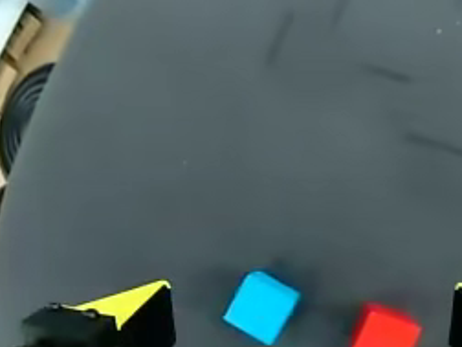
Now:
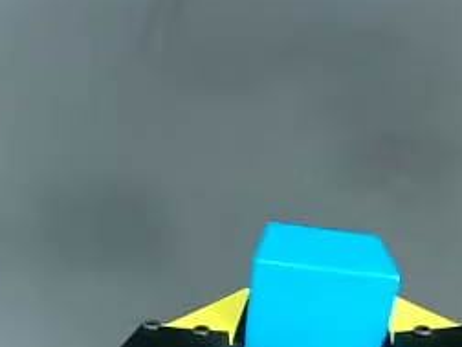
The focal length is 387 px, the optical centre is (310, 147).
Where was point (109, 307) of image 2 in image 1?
[198, 253]
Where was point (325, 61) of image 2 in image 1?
[375, 85]
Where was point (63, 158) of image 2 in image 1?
[188, 138]
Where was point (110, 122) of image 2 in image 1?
[229, 115]
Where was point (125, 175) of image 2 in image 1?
[235, 151]
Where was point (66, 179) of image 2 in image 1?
[188, 152]
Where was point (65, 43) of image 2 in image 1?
[201, 63]
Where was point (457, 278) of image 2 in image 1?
out of view
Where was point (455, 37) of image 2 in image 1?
[461, 73]
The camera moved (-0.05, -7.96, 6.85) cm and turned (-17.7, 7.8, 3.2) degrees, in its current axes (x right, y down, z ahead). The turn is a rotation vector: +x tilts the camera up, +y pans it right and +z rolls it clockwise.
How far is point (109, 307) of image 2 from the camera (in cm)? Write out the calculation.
Match in image 1: (198, 253)
Lens distortion: too large to triangulate
Depth ≈ 16.2 cm
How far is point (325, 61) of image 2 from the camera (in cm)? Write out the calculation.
Match in image 1: (375, 85)
Lens distortion: small
Without the rotation = (375, 85) rotated by (17.7, -7.8, -3.2) degrees = (318, -49)
Parallax in y = -49 - 61 = -110 px
Pixels from centre = -49 - 147 = -196 px
Depth = (focal length * move down - pixels from centre * move ahead) / parallax = (387 * (-7.96) - (-196) * 6.85) / (-110) = (-3080.52 - (-1342.6)) / (-110) = -1737.92 / (-110) = 15.8 cm
